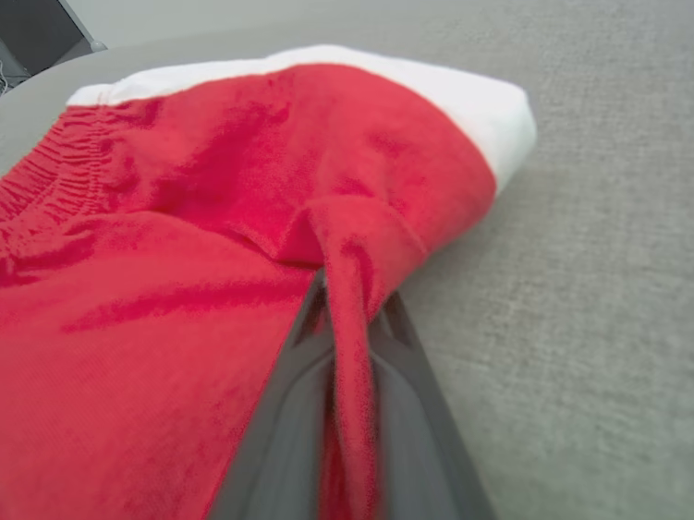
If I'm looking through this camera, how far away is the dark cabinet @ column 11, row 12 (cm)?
about 151.0cm
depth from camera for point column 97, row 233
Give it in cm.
about 14.5cm
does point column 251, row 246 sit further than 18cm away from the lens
nope
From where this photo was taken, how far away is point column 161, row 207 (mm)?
about 142mm
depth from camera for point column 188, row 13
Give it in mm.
about 730mm
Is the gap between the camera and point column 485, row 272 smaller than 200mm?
yep
